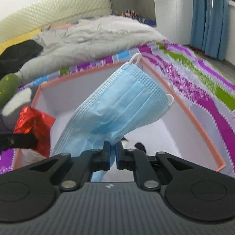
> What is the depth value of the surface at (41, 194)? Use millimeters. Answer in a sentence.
The surface at (41, 194) sits 46 millimeters from the camera.
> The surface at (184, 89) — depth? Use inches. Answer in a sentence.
The camera sees the surface at (184, 89) at a depth of 16.6 inches.
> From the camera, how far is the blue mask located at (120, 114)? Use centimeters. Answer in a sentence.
The camera is separated from the blue mask located at (120, 114) by 13.5 centimeters.
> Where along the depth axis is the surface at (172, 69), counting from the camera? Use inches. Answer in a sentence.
The depth of the surface at (172, 69) is 19.8 inches.
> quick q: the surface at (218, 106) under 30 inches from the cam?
yep
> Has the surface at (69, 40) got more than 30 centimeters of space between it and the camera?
yep
